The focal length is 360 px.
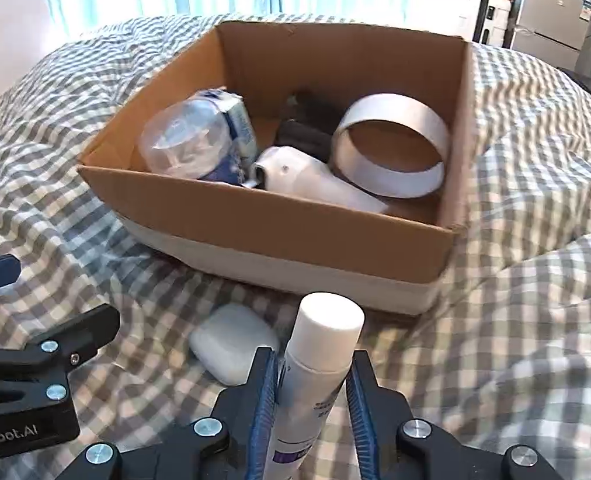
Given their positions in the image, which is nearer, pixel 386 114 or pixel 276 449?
pixel 276 449

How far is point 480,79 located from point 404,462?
442 millimetres

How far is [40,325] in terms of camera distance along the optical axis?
186mm

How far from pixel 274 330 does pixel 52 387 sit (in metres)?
0.155

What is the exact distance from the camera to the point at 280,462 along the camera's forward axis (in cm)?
11.6

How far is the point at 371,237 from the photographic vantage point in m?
0.148

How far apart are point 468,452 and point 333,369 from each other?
0.044 m

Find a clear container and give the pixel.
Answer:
(180,141)

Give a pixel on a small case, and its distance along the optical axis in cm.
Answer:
[227,342], 21.4 cm

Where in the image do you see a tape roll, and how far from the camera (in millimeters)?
(390, 149), 297 millimeters

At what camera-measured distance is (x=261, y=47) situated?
0.283m

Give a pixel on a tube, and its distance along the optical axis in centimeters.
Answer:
[317,365], 9.4 centimeters

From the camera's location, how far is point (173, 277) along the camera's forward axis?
0.830 feet

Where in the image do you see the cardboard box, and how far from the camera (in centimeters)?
[288,231], 16.4 centimeters

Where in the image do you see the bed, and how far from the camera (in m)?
(574, 313), 0.160 m

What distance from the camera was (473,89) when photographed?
0.179 m

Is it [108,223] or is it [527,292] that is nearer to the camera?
[527,292]

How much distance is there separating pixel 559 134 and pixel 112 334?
45.7 centimetres

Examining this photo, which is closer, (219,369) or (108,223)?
(219,369)

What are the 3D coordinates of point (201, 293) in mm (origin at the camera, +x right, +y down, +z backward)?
(-66, 37, -245)

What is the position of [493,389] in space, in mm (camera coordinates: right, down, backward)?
(94, 70, -141)

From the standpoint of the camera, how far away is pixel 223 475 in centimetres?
6.1

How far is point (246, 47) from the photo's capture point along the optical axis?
0.287 metres
